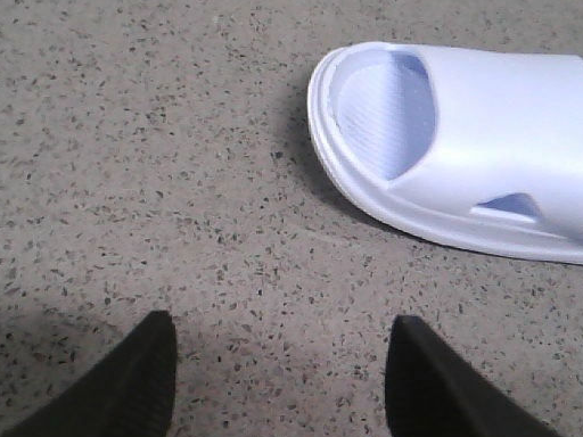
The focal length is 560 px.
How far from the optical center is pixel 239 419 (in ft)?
0.619

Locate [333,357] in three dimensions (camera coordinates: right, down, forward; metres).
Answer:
(0.015, 0.051, 0.210)

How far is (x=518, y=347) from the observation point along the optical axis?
24.3cm

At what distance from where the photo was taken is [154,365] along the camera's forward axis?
9.3 cm

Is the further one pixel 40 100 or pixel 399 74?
pixel 399 74

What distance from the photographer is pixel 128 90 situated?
0.226 m

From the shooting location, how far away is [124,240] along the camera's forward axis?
19.9 centimetres

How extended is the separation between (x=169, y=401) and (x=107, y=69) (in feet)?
0.532

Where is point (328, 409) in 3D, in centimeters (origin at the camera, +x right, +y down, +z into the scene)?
(1.3, 6.7, 20.1)

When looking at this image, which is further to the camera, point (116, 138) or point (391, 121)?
point (391, 121)

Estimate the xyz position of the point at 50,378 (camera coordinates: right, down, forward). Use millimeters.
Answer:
(-73, 48, 173)

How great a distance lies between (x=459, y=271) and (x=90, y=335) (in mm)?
154

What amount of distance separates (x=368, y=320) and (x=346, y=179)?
56mm

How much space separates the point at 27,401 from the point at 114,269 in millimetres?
47

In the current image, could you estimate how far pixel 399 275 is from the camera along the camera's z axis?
237mm

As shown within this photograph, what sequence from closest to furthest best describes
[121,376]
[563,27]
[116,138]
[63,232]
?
[121,376], [63,232], [116,138], [563,27]

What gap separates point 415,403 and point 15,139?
168 millimetres

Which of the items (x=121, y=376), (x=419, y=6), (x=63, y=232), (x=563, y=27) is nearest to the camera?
(x=121, y=376)

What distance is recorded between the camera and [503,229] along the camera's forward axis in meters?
0.240

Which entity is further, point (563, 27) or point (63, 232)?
point (563, 27)

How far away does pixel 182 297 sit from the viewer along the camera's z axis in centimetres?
19.8

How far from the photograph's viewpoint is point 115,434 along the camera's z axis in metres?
0.075

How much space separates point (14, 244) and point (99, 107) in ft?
0.207
